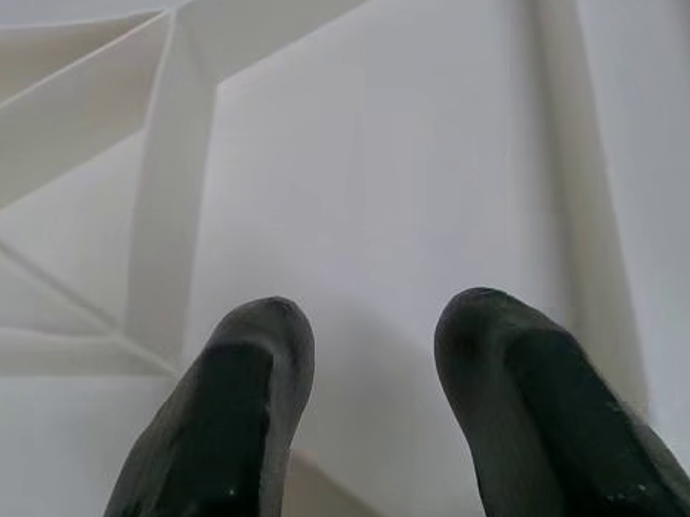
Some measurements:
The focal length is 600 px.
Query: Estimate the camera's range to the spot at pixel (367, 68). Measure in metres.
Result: Around 0.177 metres.
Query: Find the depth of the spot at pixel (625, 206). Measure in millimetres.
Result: Around 134 millimetres.
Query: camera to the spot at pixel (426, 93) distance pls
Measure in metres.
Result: Around 0.169 metres.
